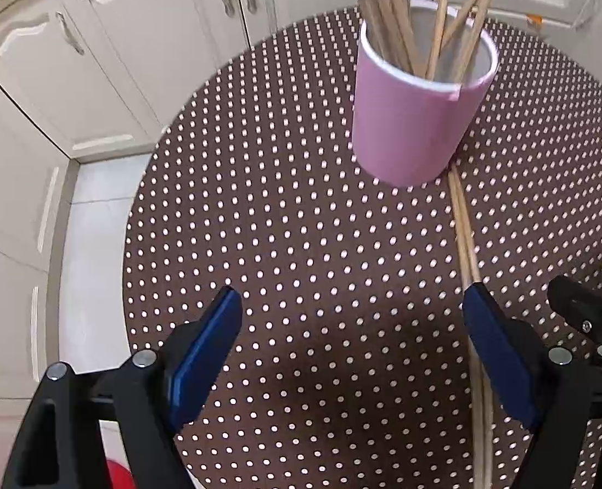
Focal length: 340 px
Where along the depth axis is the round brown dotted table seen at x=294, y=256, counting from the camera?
That's 23.2 cm.
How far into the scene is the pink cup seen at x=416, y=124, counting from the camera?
Around 16.8 cm.
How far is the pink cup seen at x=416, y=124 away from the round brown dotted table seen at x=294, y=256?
Straight line: 11.8 cm.
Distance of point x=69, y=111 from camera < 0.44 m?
No.
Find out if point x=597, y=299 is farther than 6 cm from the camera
Yes.
